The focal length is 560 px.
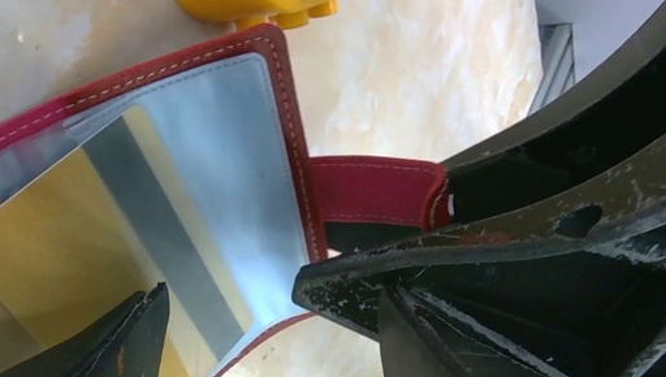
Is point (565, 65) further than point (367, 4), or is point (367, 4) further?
point (565, 65)

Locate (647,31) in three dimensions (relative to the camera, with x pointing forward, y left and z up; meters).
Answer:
(0.146, -0.075, 0.037)

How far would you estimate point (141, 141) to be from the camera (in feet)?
0.460

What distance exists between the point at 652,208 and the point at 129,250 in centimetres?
11.7

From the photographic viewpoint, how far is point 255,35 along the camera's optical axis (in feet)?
0.496

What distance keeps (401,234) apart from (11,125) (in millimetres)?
111

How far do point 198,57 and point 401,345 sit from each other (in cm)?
8.6

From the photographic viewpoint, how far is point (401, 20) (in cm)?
27.3

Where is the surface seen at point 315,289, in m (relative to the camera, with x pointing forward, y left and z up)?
(0.154, 0.005, -0.028)

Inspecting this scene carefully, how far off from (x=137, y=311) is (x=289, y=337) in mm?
115

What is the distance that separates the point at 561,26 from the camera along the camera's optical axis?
1.728ft

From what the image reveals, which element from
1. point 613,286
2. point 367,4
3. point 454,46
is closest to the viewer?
point 613,286

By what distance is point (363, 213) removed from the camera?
6.91 inches

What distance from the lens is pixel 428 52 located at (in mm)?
302

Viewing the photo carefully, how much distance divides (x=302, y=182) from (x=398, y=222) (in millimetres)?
32

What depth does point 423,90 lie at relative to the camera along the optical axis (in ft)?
0.991

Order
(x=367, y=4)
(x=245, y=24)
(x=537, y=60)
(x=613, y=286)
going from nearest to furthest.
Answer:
(x=613, y=286), (x=245, y=24), (x=367, y=4), (x=537, y=60)

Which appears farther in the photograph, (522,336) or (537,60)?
(537,60)

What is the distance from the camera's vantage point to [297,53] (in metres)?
0.210

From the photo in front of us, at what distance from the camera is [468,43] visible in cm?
34.6

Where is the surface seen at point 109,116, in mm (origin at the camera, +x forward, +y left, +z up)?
(133, 54, 18)

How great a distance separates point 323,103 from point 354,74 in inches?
1.00

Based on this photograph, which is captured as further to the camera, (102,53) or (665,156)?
(102,53)
